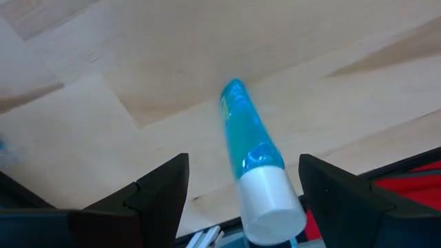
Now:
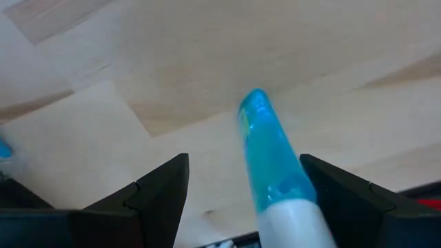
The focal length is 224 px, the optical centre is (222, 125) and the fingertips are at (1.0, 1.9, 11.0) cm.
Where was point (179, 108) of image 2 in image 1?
[165, 98]
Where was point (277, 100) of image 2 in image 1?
[253, 88]
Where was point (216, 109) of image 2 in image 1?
[199, 98]
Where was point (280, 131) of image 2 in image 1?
[256, 117]
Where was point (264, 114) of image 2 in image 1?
[241, 102]
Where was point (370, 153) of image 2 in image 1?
[340, 136]
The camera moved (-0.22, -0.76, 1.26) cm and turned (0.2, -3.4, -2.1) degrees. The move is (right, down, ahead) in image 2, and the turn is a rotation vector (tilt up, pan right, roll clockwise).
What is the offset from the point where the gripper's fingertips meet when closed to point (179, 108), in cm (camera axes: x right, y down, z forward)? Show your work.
In image 1: (165, 98)
Lens distortion: small
Corrected for the turn = (165, 98) rotated by (-0.2, 3.4, 2.1) degrees = (180, 97)
Disparity in y = 97 - 108 = -11 px
Pixels from centre = 97 - 125 = -28 px
Depth = (focal length * move down - pixels from centre * move ahead) / disparity = (224 * (-0.76) - (-28) * 1.26) / (-11) = (-170.24 - (-35.28)) / (-11) = -134.96 / (-11) = 12.3 cm
Right of the camera = (x - centre x) * depth / focal length = (179 - 222) * 12.3 / 224 = -2.4 cm
Down from the camera = (y - centre y) * depth / focal length = (108 - 125) * 12.3 / 224 = -0.9 cm
Offset = (right, down, depth) - fingertips = (-2.4, -0.9, 12.3) - (1.0, 1.9, 11.0) = (-3.4, -2.8, 1.3) cm
Would the fingertips close on that exact spot? no
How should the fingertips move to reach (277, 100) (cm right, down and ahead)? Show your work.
In image 1: (253, 88)
Lens distortion: small
Corrected for the turn = (253, 88) rotated by (-0.2, 3.4, 2.1) degrees = (268, 90)
Disparity in y = 90 - 100 = -10 px
Pixels from centre = 90 - 125 = -35 px
Depth = (focal length * move down - pixels from centre * move ahead) / disparity = (224 * (-0.76) - (-35) * 1.26) / (-10) = (-170.24 - (-44.1)) / (-10) = -126.14 / (-10) = 12.6 cm
Right of the camera = (x - centre x) * depth / focal length = (277 - 222) * 12.6 / 224 = 3.1 cm
Down from the camera = (y - centre y) * depth / focal length = (100 - 125) * 12.6 / 224 = -1.4 cm
Offset = (right, down, depth) - fingertips = (3.1, -1.4, 12.6) - (1.0, 1.9, 11.0) = (2.1, -3.3, 1.6) cm
Would the fingertips close on that exact spot? no
